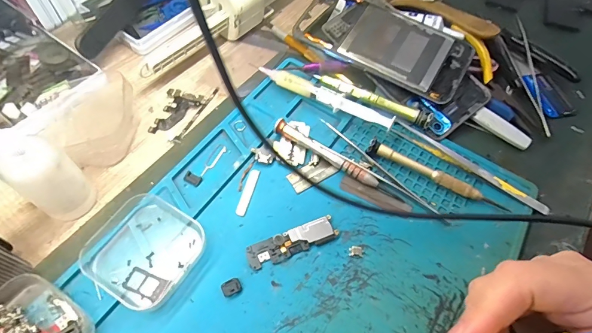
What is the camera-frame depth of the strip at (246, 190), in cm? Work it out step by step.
Edge pixels: (255, 169), (239, 216)
Actual size parallel to the image plane ~ 3.8 cm
Size in pixels = sqrt((255 - 239)**2 + (216 - 169)**2) = 50 px
Focal length ~ 340 px
Depth = focal length * actual size / size in pixels = 340 * 3.8 / 50 = 25.8 cm
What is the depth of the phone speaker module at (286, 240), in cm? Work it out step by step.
Edge pixels: (247, 261), (332, 226)
Actual size parallel to the image plane ~ 6.5 cm
Size in pixels = sqrt((332 - 247)**2 + (261 - 226)**2) = 92 px
Depth = focal length * actual size / size in pixels = 340 * 6.5 / 92 = 24.0 cm
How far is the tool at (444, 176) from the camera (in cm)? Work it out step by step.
Edge pixels: (369, 143), (506, 210)
Actual size parallel to the image plane ~ 12.0 cm
Size in pixels = sqrt((506 - 369)**2 + (210 - 143)**2) = 153 px
Depth = focal length * actual size / size in pixels = 340 * 12.0 / 153 = 26.7 cm
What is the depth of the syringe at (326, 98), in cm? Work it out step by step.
Edge pixels: (257, 67), (392, 125)
Actual size parallel to the image plane ~ 12.9 cm
Size in pixels = sqrt((392 - 257)**2 + (125 - 67)**2) = 147 px
Depth = focal length * actual size / size in pixels = 340 * 12.9 / 147 = 29.8 cm
